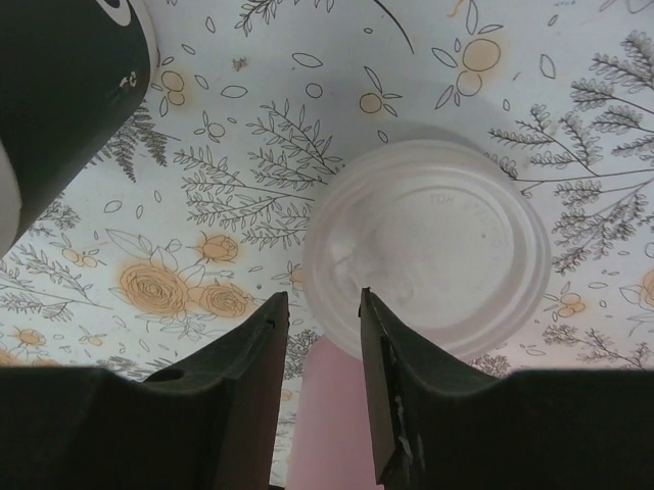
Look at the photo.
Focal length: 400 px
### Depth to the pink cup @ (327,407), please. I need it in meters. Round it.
Approximately 0.20 meters

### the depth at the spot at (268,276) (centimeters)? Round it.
Approximately 22 centimeters

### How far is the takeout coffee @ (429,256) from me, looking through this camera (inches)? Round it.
Approximately 6 inches

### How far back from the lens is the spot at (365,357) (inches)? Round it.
Approximately 5 inches

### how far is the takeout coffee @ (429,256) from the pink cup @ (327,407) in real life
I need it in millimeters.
Approximately 98 millimeters

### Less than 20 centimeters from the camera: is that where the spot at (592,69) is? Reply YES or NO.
YES

